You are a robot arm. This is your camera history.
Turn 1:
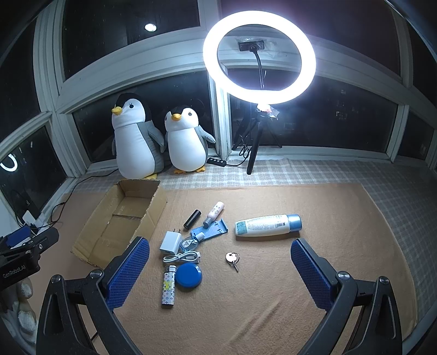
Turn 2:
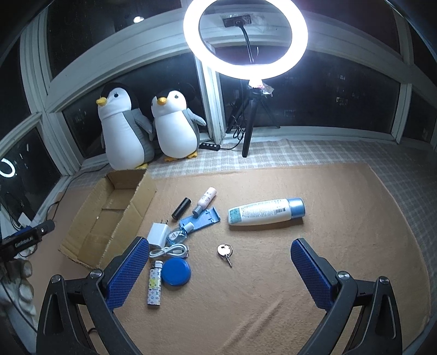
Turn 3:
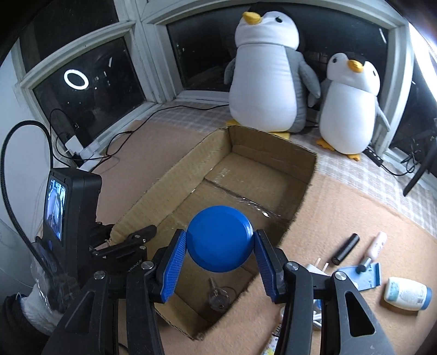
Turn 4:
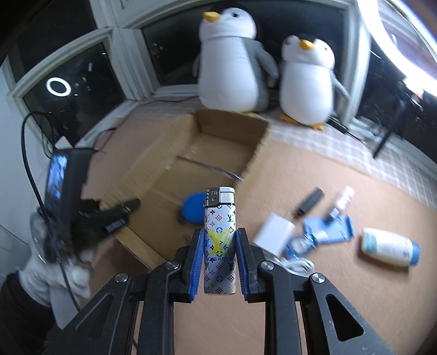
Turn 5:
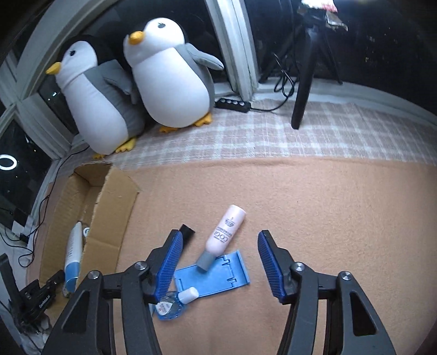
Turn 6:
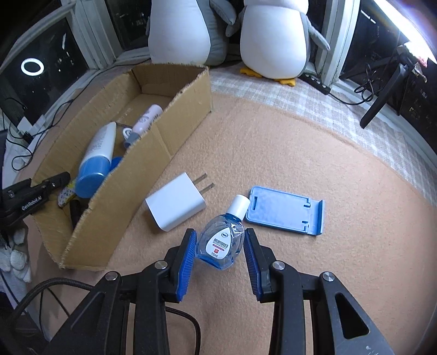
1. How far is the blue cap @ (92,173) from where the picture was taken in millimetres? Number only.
124
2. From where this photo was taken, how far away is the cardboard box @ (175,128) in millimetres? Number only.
158
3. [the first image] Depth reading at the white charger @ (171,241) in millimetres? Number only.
327
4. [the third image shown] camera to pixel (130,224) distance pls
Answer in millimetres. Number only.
201
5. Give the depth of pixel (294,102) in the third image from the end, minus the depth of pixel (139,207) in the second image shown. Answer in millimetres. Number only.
-44
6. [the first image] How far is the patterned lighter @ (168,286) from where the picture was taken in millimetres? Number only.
263
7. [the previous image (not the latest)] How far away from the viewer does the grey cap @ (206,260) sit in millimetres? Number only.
151
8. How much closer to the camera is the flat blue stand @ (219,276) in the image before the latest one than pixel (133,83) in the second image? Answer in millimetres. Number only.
275
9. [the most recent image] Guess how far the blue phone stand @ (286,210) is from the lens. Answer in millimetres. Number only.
151
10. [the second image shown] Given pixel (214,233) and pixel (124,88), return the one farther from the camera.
pixel (124,88)
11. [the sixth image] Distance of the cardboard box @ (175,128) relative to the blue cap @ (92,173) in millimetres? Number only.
93
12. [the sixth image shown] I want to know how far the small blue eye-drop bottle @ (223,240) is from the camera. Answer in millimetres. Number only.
111
